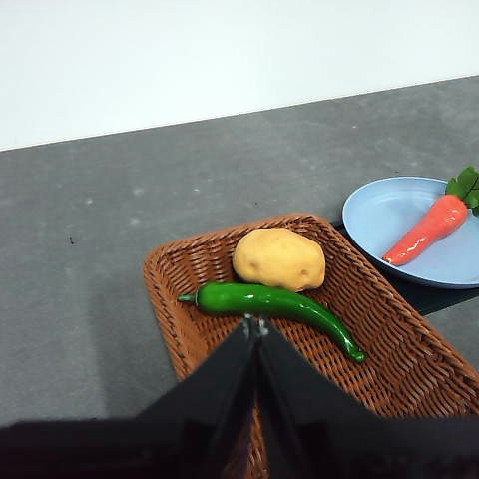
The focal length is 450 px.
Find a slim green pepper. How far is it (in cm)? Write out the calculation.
Pixel: (215, 298)
Edges: (202, 287), (351, 335)
Apparent size = √((351 - 202)² + (335 - 287)²) = 157 px
True size ≈ 14.3 cm
Depth = focal length · true size / apparent size = 450 · 14.3 / 157 = 41.0 cm
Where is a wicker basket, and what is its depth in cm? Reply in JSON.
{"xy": [412, 374], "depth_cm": 35.2}
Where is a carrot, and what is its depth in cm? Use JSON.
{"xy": [465, 192], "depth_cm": 54.5}
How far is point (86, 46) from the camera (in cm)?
68.5
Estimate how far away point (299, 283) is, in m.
0.423
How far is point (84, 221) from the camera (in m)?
0.581
